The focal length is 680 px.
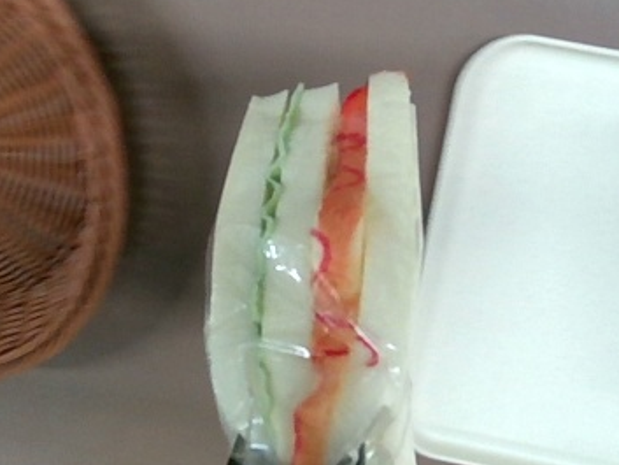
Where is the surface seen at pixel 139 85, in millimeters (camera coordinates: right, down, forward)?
(-97, -85, 398)

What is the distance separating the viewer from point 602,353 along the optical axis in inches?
15.46

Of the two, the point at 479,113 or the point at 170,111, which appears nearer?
the point at 479,113

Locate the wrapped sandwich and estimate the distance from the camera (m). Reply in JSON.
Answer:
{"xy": [314, 306], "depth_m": 0.133}

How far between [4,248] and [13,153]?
2.50 inches

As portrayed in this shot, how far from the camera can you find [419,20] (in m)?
0.35

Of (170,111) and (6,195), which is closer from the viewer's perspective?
(170,111)

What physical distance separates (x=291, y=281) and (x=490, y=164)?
0.26 meters

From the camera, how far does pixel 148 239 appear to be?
17.03 inches

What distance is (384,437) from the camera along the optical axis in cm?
12.8

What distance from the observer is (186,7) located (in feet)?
1.24

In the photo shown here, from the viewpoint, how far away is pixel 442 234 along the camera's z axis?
1.272 feet

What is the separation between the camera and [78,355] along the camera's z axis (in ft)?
1.57

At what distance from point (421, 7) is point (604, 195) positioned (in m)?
0.14

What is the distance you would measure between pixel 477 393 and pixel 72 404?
0.28m

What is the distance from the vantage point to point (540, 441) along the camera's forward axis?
420mm

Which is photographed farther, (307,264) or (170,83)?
(170,83)

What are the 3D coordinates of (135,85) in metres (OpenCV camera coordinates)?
(-0.099, -0.085, 0.398)
